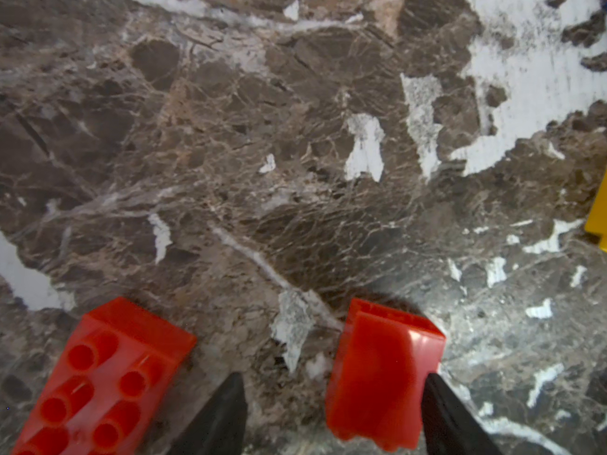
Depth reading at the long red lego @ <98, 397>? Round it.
0.10 metres

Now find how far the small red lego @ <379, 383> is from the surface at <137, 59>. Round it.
0.13 metres

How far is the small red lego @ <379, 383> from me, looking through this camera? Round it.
0.11 metres

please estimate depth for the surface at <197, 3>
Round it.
0.11 metres

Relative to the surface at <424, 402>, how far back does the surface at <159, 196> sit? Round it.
0.02 metres

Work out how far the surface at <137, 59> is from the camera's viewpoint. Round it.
0.11 metres

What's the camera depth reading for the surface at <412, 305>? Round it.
0.12 metres

